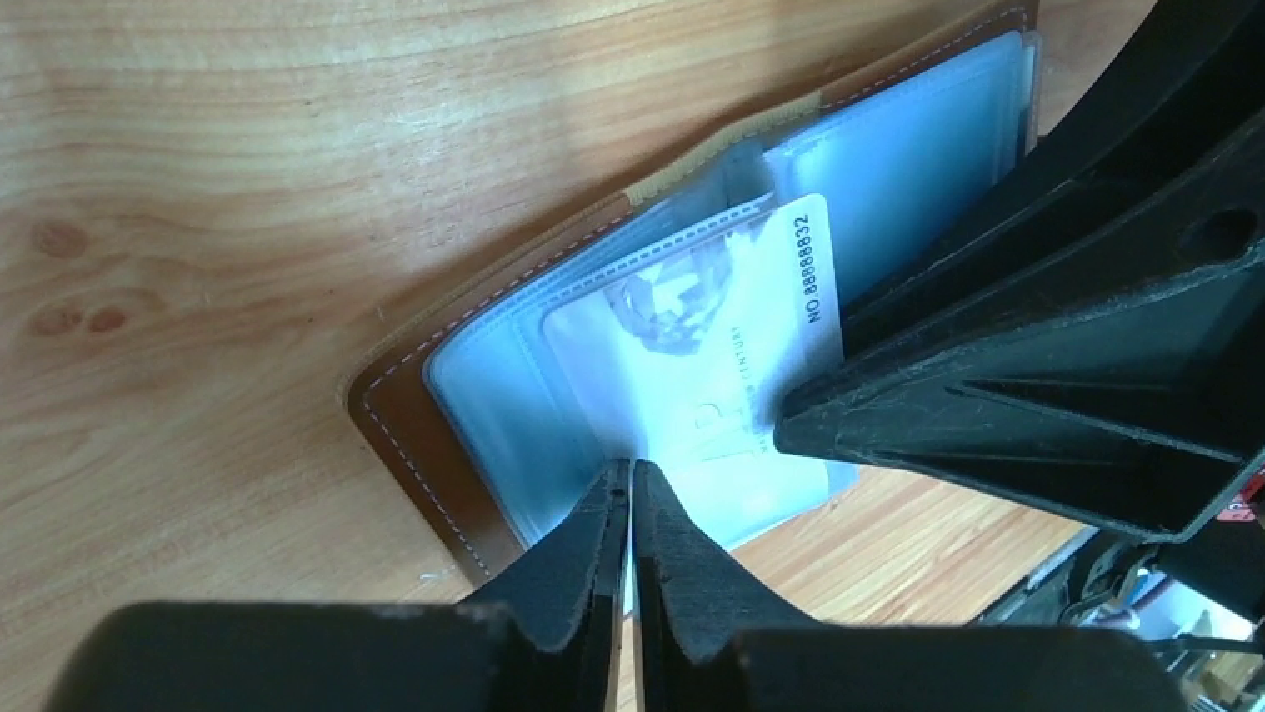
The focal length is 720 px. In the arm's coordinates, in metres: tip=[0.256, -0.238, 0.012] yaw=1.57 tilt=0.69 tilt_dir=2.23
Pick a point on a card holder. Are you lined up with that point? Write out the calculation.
Card holder: pixel (397, 414)
Spot straight below the gripper: (605, 454)
Error right in the image ≈ -0.043 m
Error up in the image ≈ 0.025 m
Image right, in the arm's axes = (cos(yaw), sin(yaw)) = (cos(1.57), sin(1.57)) = (0.001, 1.000)
Image up, in the arm's axes = (-sin(yaw), cos(yaw)) = (-1.000, 0.001)
Move = error right × image right + error up × image up = -0.043 × (0.001, 1.000) + 0.025 × (-1.000, 0.001) = (-0.025, -0.043) m
Goal = tip + move = (0.256, -0.238) + (-0.025, -0.043) = (0.231, -0.281) m
Distance to move = √((-0.025)² + (-0.043)²) = 0.050 m
Lined up (within 0.02 m)? 0.050 ≥ 0.02, so no
